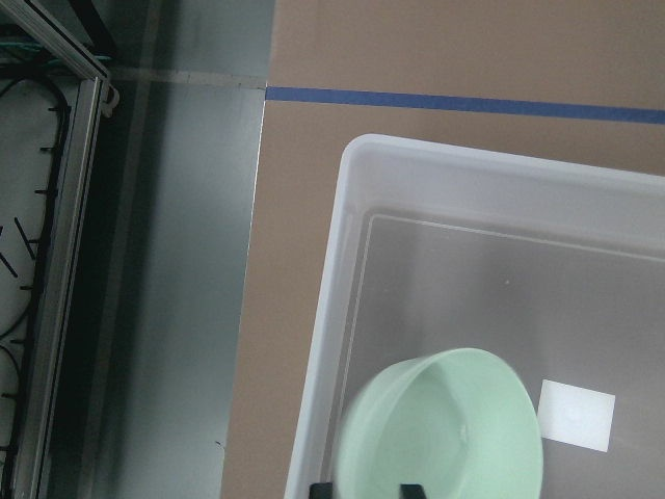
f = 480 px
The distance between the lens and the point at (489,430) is 28.3cm.
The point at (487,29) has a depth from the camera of 34.0cm.
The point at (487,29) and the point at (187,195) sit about 97.4cm from each other.
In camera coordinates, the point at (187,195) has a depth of 119.4cm.
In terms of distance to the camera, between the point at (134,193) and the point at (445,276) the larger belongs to the point at (134,193).
